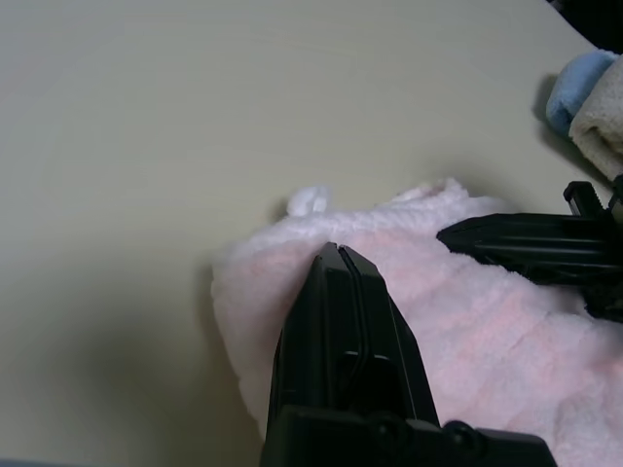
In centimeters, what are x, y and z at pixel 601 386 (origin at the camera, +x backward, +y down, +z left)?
(-14.3, 5.7, -10.8)

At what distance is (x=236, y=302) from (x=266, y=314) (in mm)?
11

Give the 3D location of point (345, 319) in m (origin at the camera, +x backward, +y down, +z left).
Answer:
(-0.086, 0.019, -0.008)

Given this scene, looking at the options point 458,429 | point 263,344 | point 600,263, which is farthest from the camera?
point 600,263

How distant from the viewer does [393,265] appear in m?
0.15

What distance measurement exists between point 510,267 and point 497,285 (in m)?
0.03

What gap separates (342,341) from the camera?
0.265 ft

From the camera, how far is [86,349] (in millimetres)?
134

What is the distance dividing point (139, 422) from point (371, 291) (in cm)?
9.3

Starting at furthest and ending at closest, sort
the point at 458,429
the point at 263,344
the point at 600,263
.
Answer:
the point at 600,263
the point at 263,344
the point at 458,429

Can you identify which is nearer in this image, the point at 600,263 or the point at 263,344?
the point at 263,344

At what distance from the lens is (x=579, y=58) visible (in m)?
0.31

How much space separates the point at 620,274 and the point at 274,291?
6.65 inches

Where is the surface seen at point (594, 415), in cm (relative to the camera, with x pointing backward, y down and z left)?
(-13.6, 6.4, -10.1)

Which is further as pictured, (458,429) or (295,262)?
(295,262)

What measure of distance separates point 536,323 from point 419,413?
0.11m

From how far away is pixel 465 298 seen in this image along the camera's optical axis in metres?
0.15

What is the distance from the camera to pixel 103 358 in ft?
0.44

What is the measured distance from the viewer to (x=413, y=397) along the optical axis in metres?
0.07

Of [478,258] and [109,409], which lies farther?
[478,258]

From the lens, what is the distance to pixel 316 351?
0.261 feet

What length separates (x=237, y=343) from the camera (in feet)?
0.40

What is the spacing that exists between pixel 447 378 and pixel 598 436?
0.187 ft
